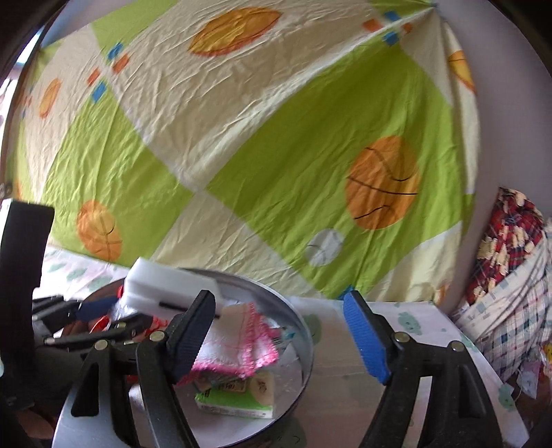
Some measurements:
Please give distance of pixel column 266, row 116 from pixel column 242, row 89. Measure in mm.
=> ~62 millimeters
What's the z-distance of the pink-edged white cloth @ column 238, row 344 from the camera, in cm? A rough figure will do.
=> ~15 centimeters
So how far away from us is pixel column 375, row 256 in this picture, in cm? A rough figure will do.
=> ~35 centimeters
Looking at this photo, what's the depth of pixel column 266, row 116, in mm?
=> ~264 millimeters
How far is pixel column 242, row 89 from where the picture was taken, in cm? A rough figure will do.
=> ~25 centimeters
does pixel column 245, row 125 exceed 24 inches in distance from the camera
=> No
